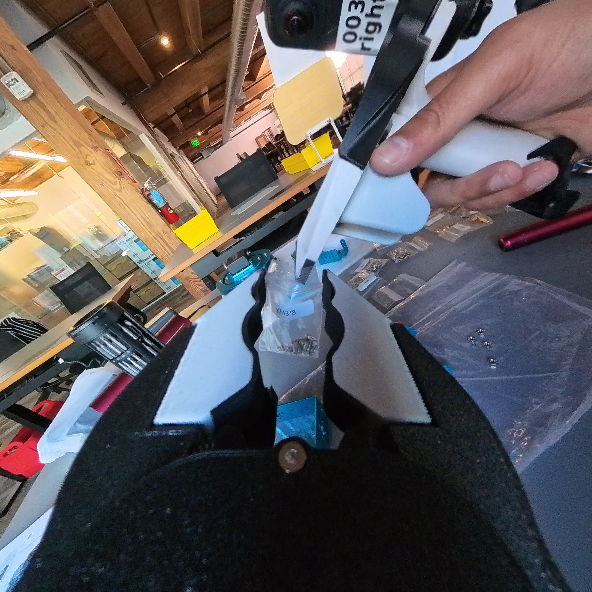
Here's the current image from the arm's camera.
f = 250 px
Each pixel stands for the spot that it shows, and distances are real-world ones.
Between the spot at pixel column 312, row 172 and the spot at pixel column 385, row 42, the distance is 130 centimeters.
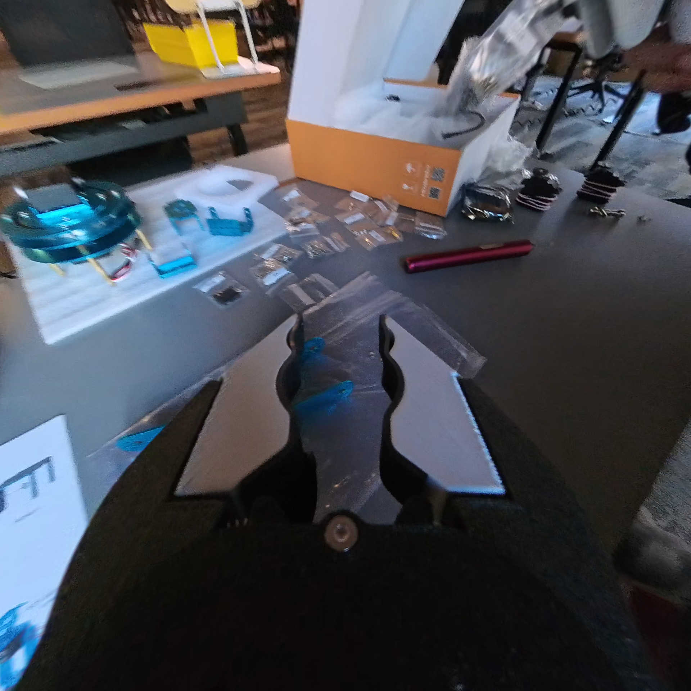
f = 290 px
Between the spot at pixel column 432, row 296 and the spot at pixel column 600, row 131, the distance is 397 centimeters.
